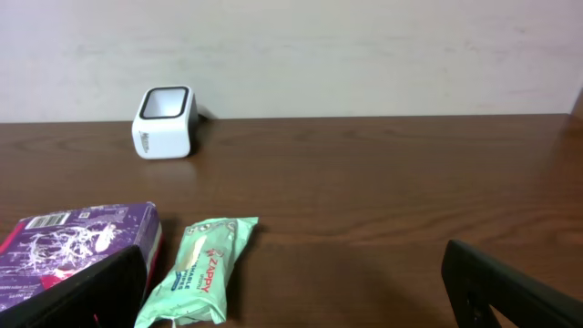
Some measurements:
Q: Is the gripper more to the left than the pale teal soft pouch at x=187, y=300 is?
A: no
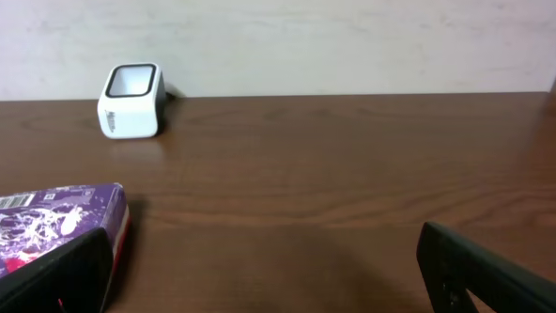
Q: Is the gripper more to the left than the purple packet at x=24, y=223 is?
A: no
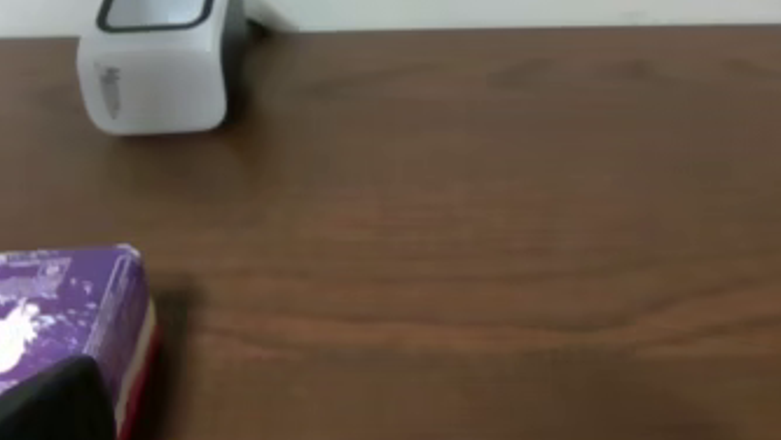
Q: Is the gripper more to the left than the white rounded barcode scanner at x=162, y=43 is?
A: no
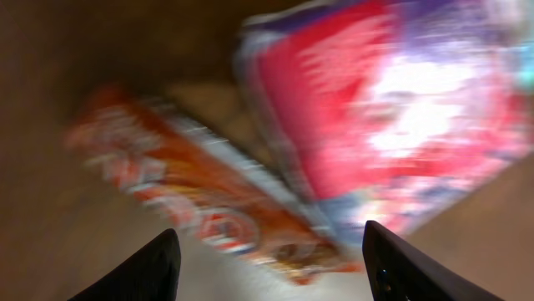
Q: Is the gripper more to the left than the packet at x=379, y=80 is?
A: yes
